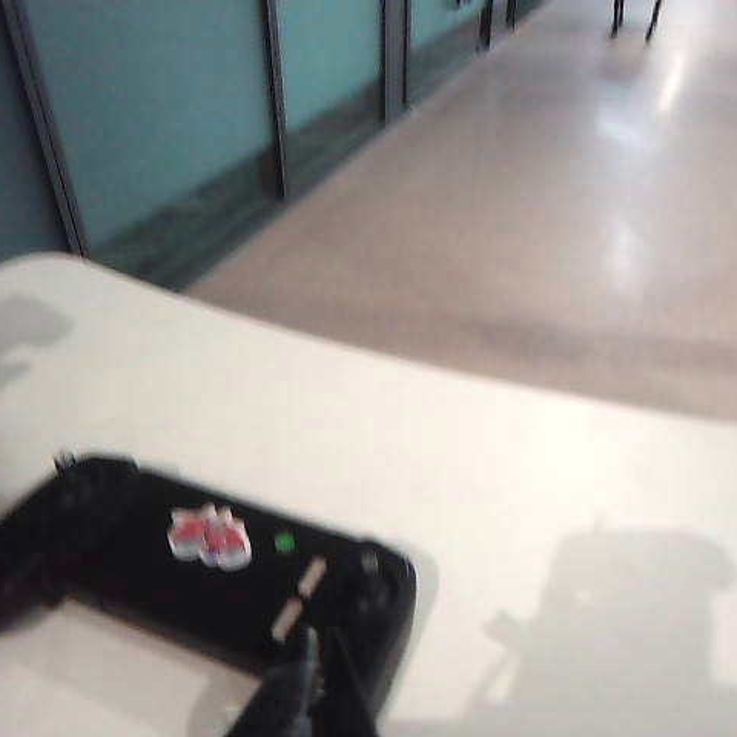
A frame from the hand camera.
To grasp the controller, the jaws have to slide left.
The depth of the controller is 34.3 cm.
